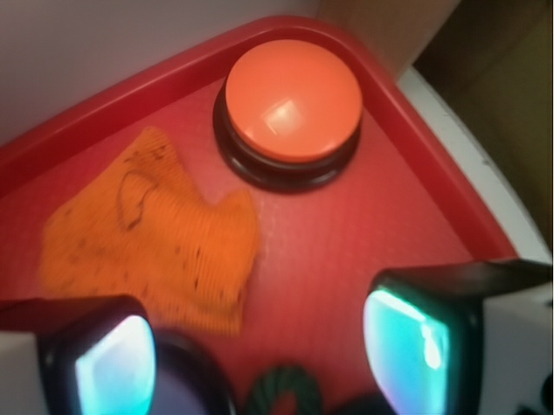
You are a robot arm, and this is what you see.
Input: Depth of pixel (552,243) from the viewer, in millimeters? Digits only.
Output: 178
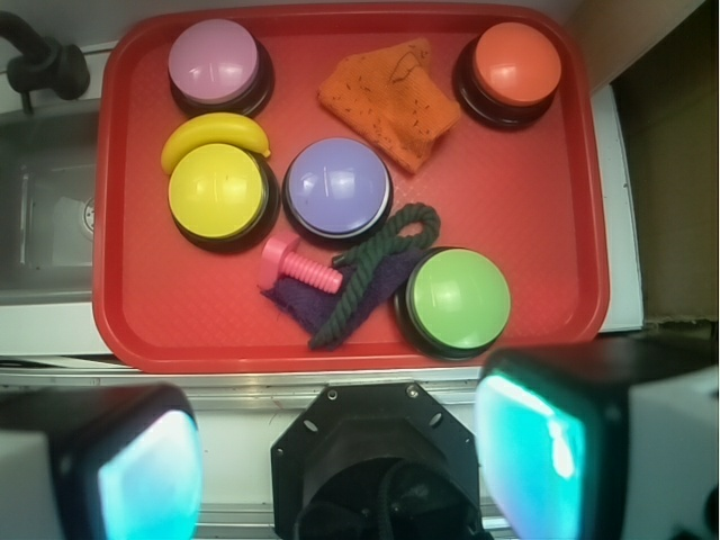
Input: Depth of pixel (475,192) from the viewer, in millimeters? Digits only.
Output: 304
